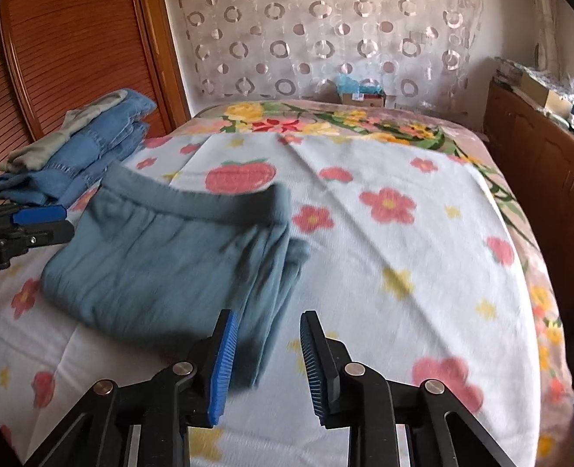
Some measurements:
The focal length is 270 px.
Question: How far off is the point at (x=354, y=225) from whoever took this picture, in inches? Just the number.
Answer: 9

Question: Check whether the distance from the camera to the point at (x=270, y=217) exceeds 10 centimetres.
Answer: yes

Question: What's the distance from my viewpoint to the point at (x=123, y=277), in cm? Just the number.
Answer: 17

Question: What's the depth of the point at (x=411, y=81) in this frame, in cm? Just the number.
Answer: 156

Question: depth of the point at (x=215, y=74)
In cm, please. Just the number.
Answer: 183

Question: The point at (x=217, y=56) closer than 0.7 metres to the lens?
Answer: no

